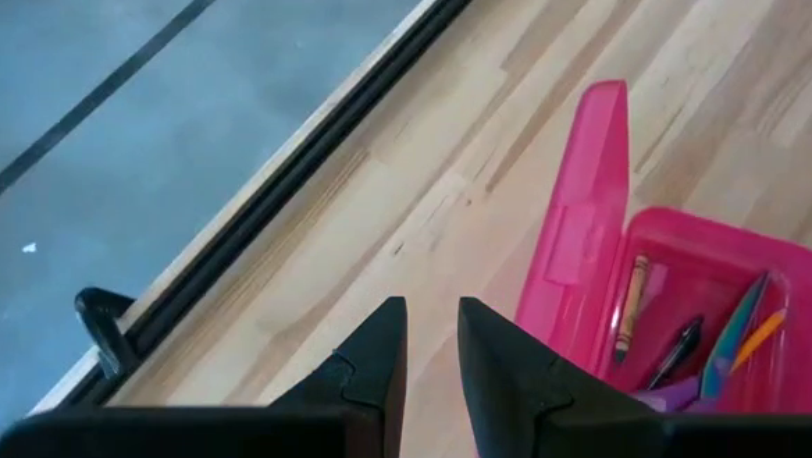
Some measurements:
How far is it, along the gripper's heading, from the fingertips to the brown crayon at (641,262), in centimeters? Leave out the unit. 23.8
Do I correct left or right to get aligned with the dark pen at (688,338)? right
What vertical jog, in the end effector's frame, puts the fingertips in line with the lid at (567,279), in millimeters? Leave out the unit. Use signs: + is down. +34
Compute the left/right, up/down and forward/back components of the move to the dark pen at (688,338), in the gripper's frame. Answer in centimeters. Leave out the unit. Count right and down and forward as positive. +21.0, +12.7, +19.7
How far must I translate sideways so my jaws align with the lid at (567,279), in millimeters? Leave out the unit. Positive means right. +72
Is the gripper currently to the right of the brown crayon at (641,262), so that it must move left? no
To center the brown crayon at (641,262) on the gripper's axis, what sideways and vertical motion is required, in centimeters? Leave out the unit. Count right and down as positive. +18.6, +8.1
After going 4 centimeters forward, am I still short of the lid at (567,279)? yes
